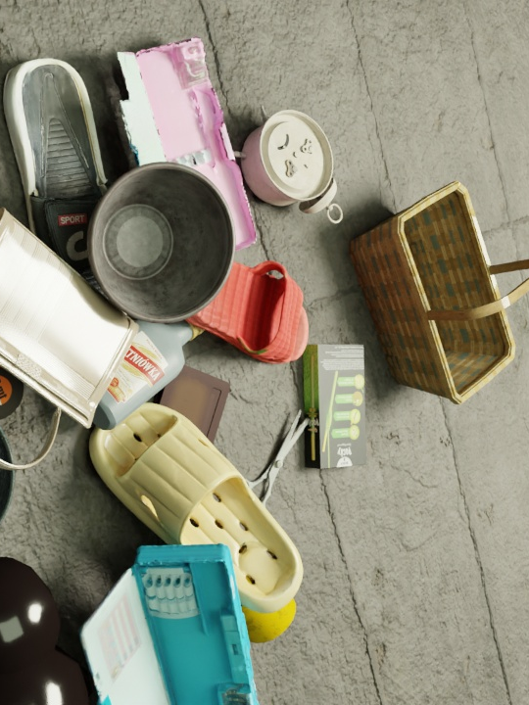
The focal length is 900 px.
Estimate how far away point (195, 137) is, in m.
0.910
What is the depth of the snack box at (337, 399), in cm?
109.2
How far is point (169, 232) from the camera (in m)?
0.807
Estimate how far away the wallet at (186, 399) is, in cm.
96.6
